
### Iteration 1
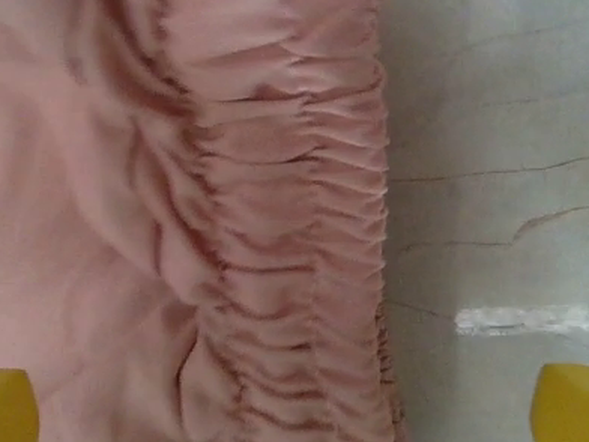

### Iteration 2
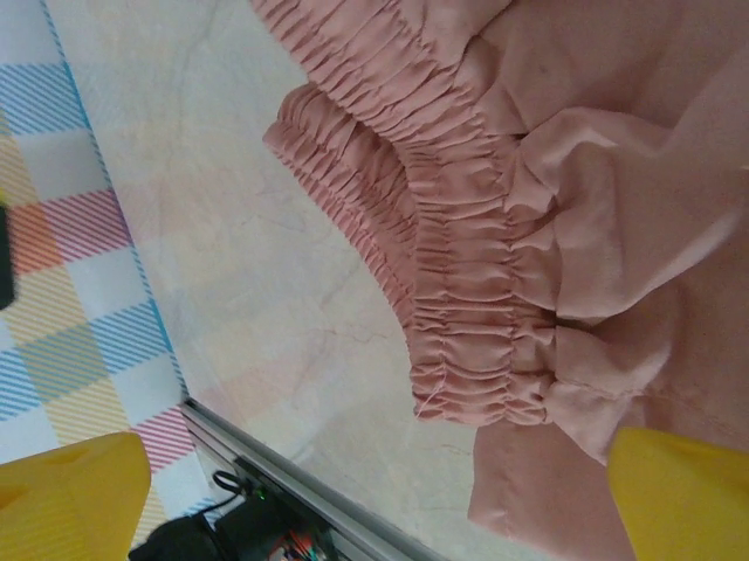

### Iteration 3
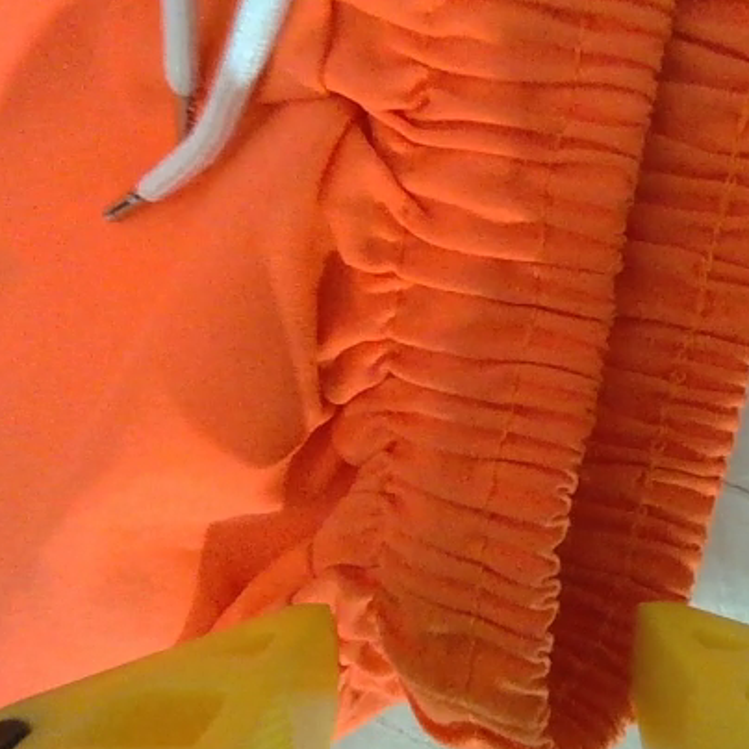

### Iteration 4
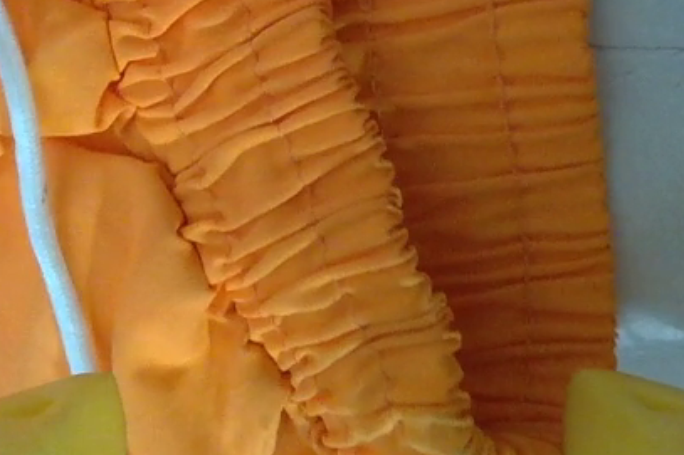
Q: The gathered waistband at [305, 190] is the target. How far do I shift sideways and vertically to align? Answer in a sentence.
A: Shift 0.5 centimetres left and 2.4 centimetres up.
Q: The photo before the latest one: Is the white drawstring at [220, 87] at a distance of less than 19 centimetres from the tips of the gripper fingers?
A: Yes
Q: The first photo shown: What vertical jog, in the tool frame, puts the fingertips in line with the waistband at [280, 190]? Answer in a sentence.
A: I'd say 2.9 centimetres up.
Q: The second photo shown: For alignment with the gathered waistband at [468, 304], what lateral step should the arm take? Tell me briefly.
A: Around 2.6 centimetres right.
